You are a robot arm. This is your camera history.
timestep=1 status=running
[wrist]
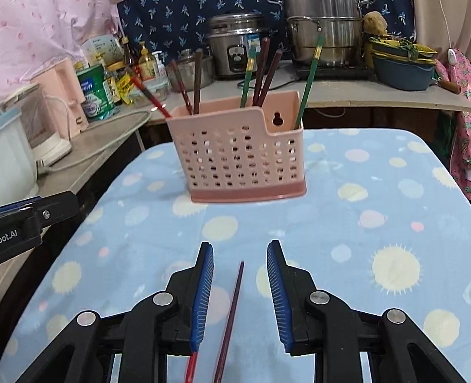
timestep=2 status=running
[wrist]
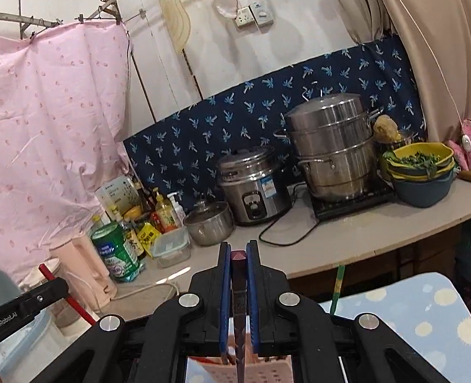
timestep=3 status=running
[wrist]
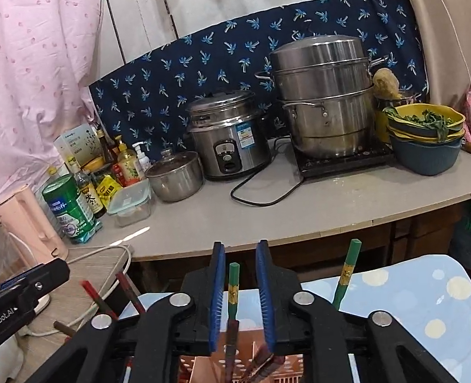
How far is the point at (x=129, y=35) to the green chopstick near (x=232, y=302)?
Somewhere around 47.3 in.
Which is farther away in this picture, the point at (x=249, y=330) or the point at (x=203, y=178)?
The point at (x=203, y=178) is the farther one.
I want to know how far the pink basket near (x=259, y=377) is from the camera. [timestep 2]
Close to 11.5 in.
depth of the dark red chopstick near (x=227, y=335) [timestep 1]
8.9 in or so.
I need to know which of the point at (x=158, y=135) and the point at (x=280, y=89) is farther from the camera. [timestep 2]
The farther one is the point at (x=158, y=135).
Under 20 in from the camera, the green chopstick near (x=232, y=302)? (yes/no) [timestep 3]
yes
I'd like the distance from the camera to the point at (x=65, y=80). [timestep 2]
Somewhere near 33.8 in.
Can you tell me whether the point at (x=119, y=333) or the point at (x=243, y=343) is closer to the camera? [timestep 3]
Pretty sure it's the point at (x=119, y=333).
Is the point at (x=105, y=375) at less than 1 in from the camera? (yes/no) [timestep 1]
no
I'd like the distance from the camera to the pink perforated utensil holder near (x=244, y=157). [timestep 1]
I'd estimate 13.7 in.
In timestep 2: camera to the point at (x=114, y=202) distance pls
Somewhere near 42.8 in.
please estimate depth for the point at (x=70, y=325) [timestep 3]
It's roughly 14.3 in from the lens.
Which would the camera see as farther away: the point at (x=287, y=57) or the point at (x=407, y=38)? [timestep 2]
Farther: the point at (x=287, y=57)
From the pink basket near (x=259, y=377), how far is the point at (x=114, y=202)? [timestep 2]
approx 39.8 in
